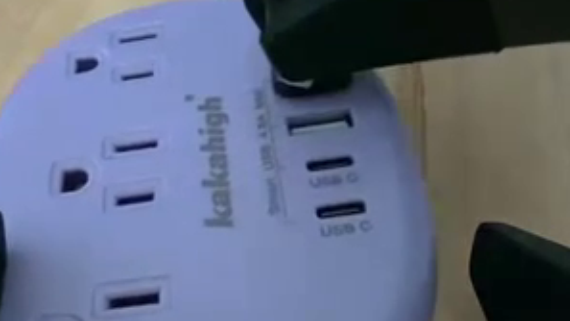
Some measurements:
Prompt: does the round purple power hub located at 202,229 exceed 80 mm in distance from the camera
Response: Yes.

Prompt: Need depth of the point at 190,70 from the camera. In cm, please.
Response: ~13.5 cm.

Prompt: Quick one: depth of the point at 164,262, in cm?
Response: ~11.0 cm.

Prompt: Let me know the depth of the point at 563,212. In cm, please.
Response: ~14.7 cm.

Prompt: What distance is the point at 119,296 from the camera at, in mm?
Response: ~106 mm.

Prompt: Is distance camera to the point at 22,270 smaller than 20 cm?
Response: Yes.

